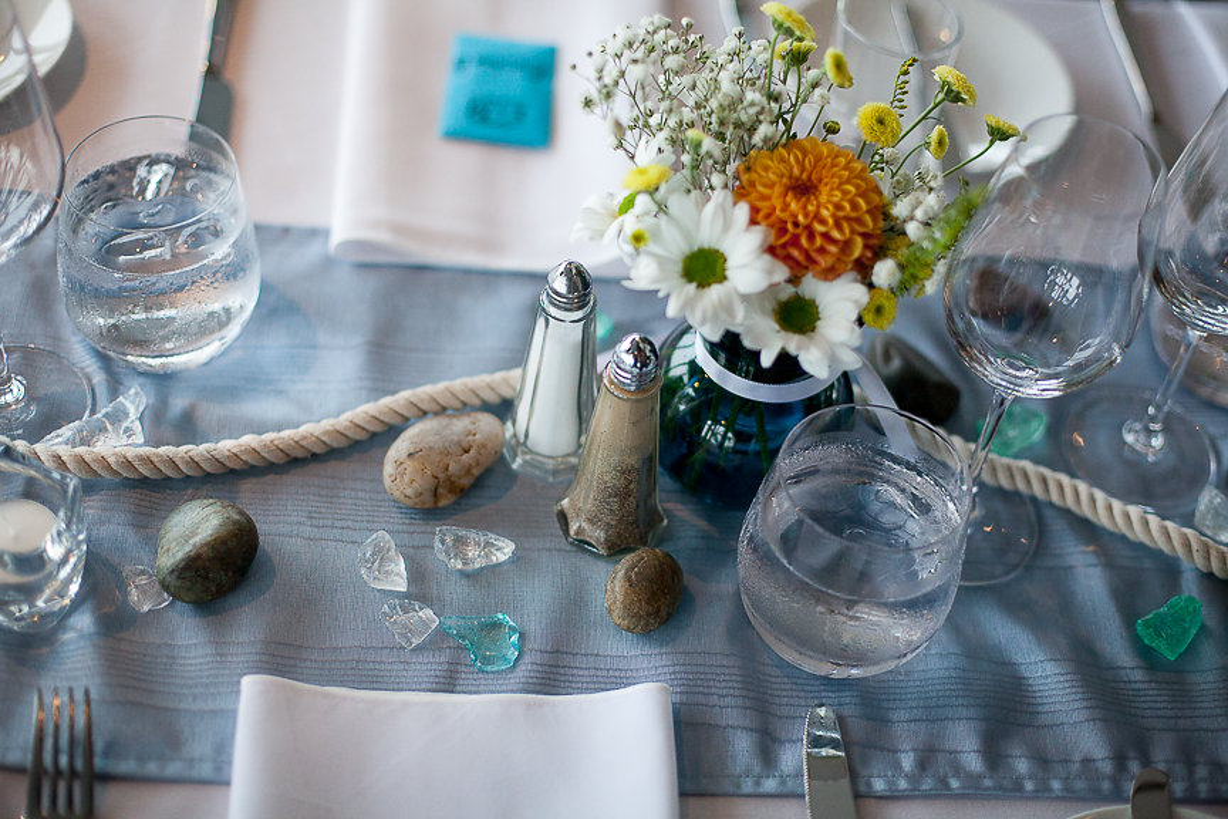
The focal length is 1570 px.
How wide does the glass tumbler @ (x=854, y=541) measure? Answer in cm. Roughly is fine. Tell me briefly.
About 8 cm, judging by the image.
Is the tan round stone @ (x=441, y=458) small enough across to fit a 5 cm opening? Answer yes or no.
Yes
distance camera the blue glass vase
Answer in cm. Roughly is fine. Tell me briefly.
67 cm or so.
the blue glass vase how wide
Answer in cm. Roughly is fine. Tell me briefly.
Probably around 7 cm.
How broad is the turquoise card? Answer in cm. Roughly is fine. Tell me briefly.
roughly 6 cm
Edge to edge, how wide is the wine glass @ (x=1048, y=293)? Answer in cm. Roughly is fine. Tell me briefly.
Around 8 cm, I'd say.
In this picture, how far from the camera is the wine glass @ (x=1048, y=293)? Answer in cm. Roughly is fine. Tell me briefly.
64 cm.
